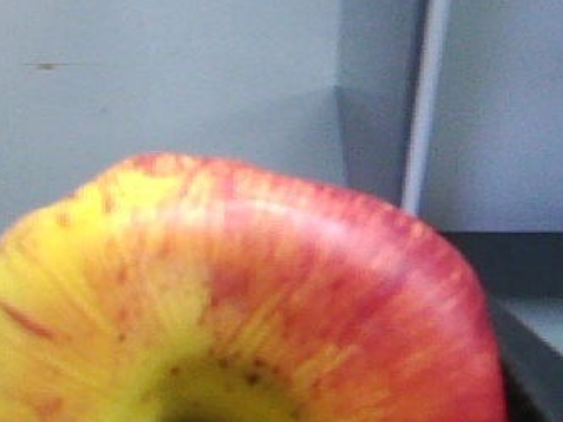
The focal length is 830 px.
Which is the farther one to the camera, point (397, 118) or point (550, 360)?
point (397, 118)

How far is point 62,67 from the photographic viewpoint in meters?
2.066

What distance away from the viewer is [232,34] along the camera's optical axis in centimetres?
216.5

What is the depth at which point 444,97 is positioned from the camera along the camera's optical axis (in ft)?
4.351

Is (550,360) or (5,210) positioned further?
(5,210)

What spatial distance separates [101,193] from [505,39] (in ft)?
3.945

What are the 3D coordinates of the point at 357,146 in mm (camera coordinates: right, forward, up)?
(147, 1607, 125)

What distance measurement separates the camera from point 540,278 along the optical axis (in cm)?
162.3

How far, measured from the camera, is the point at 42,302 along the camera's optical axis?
85 millimetres

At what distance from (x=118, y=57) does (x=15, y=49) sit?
0.927 feet

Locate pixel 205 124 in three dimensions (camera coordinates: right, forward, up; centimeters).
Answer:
(-17.9, 191.7, 20.1)

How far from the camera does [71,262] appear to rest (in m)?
0.087

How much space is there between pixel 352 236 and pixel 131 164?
0.028 meters

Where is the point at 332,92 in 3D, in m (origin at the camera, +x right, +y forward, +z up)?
(0.123, 1.994, 0.286)

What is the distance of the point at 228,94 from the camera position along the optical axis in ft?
6.538

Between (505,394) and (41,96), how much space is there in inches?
79.38

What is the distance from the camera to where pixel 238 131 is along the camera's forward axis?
1.899 m

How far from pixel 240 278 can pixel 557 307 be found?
1.582m

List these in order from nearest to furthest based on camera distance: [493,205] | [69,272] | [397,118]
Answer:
[69,272] → [397,118] → [493,205]

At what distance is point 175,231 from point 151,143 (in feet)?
5.927

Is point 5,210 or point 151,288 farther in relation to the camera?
point 5,210

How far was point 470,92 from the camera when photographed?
4.359 ft

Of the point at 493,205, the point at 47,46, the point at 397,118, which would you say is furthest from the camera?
the point at 47,46
